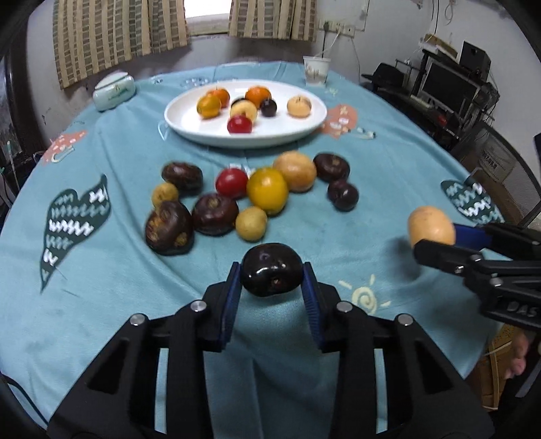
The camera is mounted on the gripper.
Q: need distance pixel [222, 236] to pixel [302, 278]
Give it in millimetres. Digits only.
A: 85
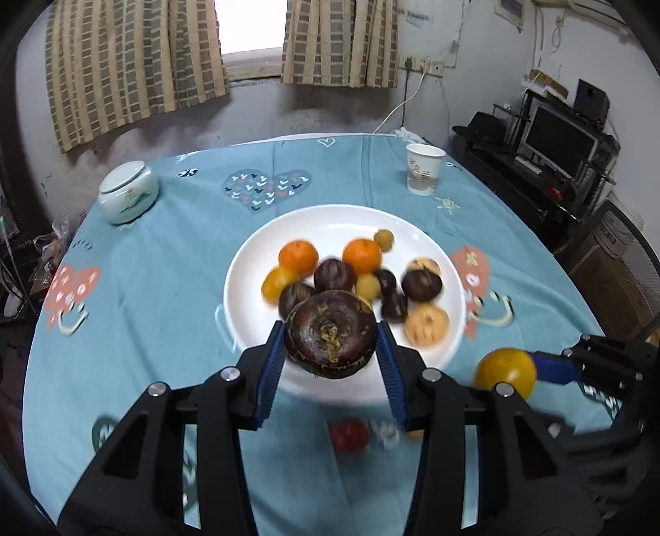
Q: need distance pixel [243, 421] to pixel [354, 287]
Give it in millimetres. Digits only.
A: 190
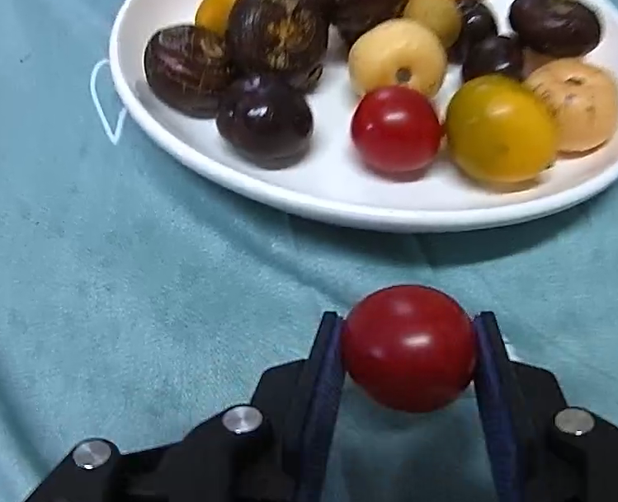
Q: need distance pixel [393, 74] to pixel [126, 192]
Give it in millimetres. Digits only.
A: 113
